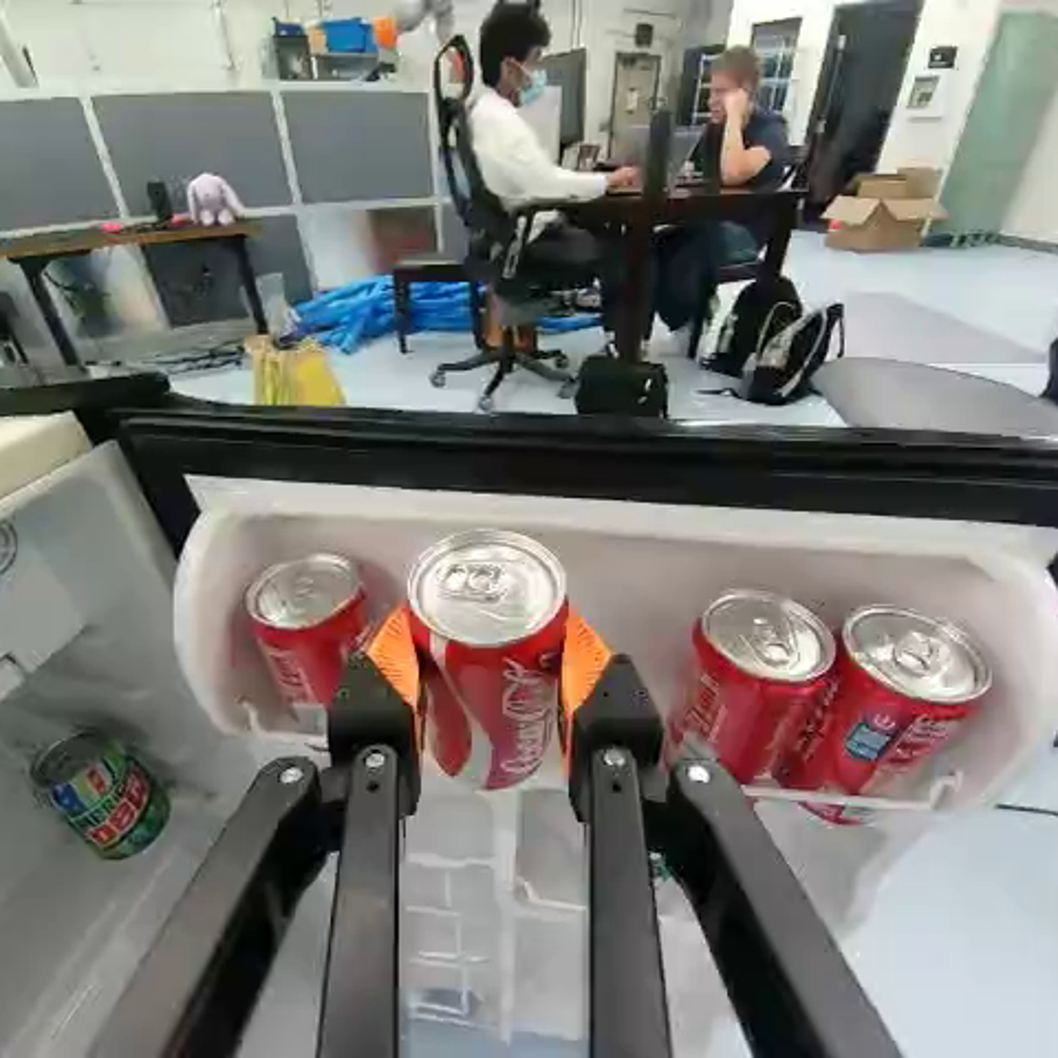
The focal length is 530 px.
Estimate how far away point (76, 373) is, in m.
0.259
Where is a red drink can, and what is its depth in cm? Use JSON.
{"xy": [915, 673], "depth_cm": 20.9}
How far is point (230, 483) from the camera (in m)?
0.260
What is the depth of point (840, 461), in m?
0.217
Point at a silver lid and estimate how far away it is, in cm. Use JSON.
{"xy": [483, 585], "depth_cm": 17.8}
